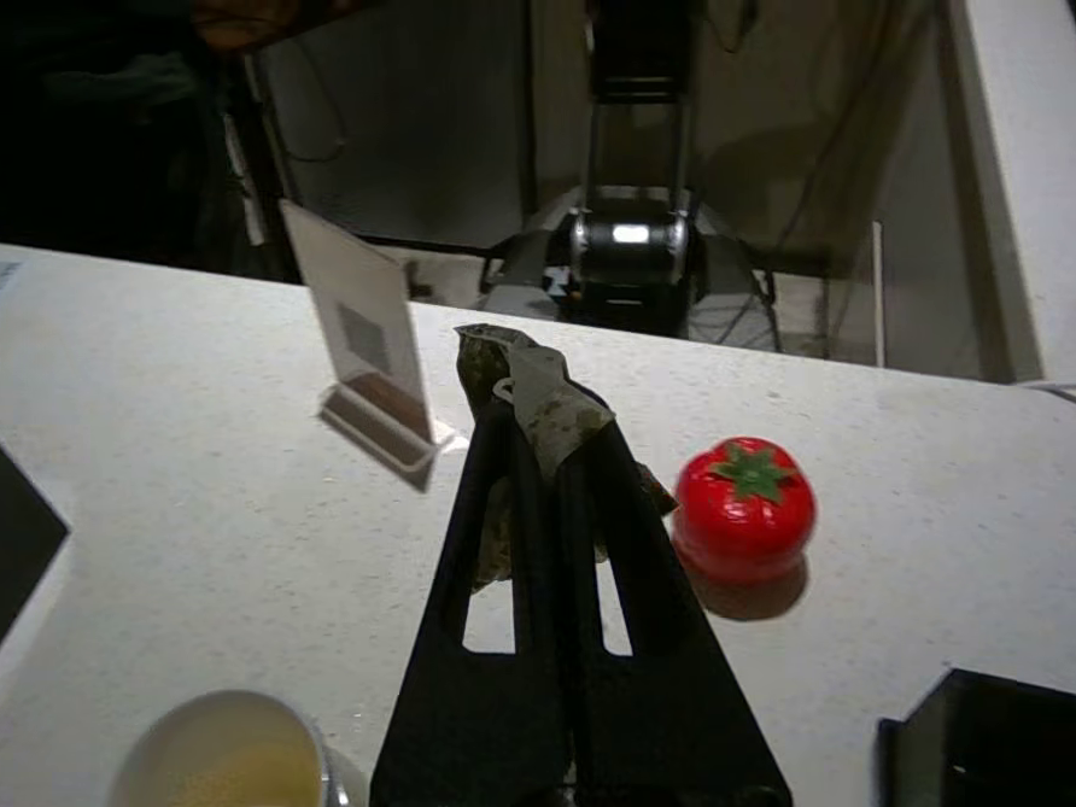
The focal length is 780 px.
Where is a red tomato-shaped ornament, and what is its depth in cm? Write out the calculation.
Pixel: (744, 506)
Opposite edges: (740, 586), (747, 437)
Apparent size = √((747 - 740)² + (586 - 437)²) = 149 px
Physical size ≈ 8.2 cm
Depth = focal length · physical size / apparent size = 780 · 8.2 / 149 = 42.9 cm
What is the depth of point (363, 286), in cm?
45.4
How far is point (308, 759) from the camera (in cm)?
33.5
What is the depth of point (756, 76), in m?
1.496
